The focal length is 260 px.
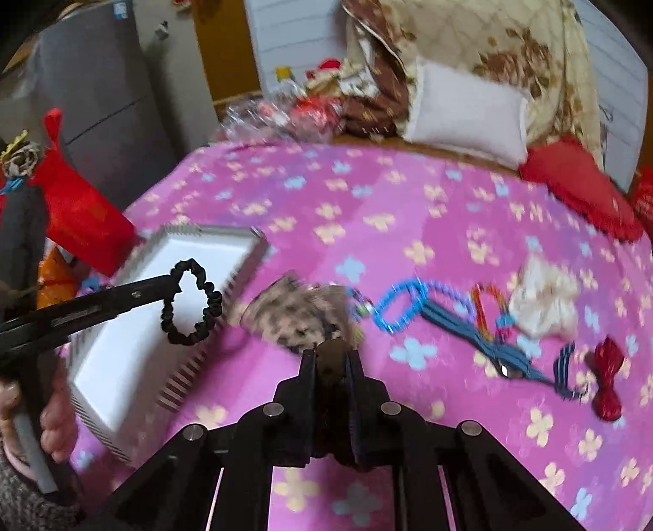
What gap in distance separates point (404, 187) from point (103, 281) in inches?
23.99

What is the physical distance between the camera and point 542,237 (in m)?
0.338

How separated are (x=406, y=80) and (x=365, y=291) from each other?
0.841m

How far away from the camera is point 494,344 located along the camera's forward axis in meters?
0.217

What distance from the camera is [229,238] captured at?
0.370 metres

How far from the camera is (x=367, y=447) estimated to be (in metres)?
0.060

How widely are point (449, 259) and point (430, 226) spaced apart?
70 millimetres

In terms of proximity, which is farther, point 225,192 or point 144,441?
point 225,192

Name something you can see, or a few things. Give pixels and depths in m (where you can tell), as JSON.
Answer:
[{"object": "white striped-edged box", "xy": [123, 331], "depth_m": 0.279}, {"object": "leopard-print hair bow", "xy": [299, 316]}, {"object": "cream scrunchie", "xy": [543, 303], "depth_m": 0.218}, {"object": "blue bead bracelet", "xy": [401, 303]}, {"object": "grey fridge", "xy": [98, 97]}, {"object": "pink flowered bedspread", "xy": [365, 195], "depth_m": 0.445}]

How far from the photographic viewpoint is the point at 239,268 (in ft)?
0.990

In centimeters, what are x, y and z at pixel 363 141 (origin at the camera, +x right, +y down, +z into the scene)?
(11.7, -40.0, 76.3)

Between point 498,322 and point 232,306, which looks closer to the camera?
point 498,322

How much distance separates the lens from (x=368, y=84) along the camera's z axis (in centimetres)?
73.7

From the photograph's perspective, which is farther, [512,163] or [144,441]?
[512,163]

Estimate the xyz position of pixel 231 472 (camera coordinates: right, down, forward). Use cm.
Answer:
(-2.3, 4.9, 4.5)

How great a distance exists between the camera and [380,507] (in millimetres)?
135

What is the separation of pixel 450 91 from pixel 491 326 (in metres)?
0.805

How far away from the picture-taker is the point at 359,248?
13.60 inches
